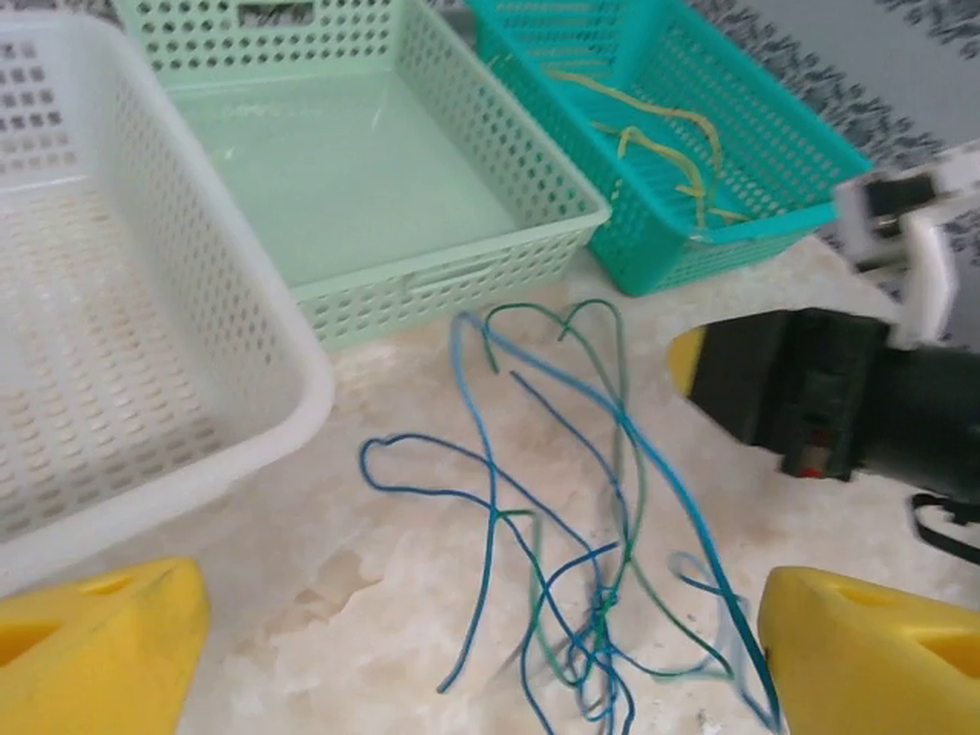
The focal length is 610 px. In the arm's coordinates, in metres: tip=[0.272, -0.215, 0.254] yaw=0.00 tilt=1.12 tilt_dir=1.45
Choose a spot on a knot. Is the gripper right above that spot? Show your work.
Knot: pixel (601, 602)
Going straight down, the gripper lands: below the picture
Offset right in the picture ≈ 0.131 m
Offset up in the picture ≈ 0.076 m
Picture right, in the arm's axes = (cos(yaw), sin(yaw)) = (cos(0.00), sin(0.00)) = (1.000, 0.000)
Picture up, in the arm's axes = (-sin(yaw), cos(yaw)) = (0.000, 1.000)
Move = offset right × picture right + offset up × picture up = 0.131 × (1.000, 0.000) + 0.076 × (0.000, 1.000) = (0.131, 0.076) m
Target = tip + move = (0.272, -0.215) + (0.131, 0.076) = (0.403, -0.139) m
Length of the move = √(0.131² + 0.076²) = 0.151 m
Lined up (within 0.02 m)? 0.151 ≥ 0.02, so no
